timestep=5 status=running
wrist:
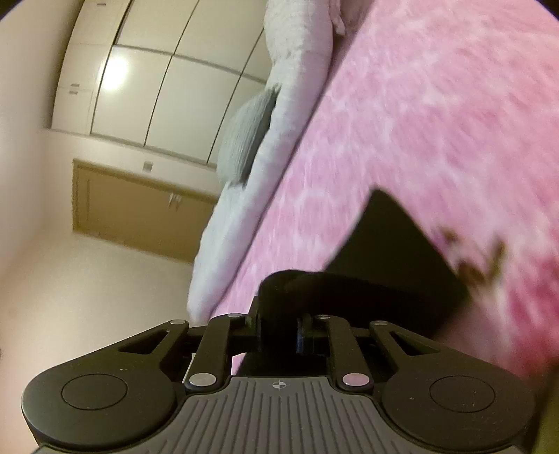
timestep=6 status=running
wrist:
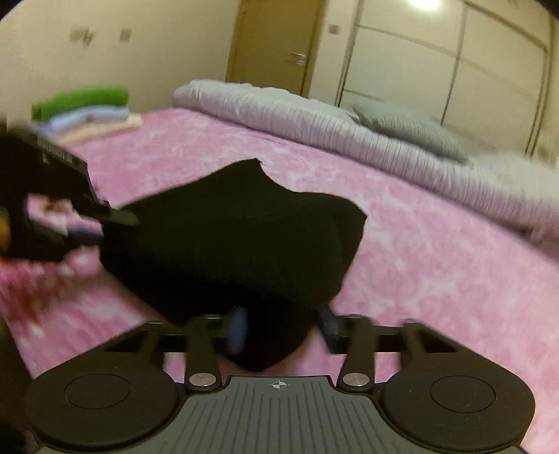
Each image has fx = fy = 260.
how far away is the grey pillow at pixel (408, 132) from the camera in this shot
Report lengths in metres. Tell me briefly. 0.71 m from the camera.
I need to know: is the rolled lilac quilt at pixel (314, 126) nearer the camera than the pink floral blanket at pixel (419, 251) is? Nope
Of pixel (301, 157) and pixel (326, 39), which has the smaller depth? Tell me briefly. The nearer one is pixel (301, 157).
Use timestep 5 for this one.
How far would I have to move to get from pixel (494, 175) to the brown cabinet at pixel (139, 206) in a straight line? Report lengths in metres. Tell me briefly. About 2.73 m, straight-line.
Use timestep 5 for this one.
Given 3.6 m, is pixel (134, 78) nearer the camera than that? Yep
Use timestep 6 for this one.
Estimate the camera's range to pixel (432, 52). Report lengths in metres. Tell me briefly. 1.39 m or so.
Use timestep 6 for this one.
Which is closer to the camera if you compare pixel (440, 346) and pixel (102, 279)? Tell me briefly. Pixel (440, 346) is nearer.
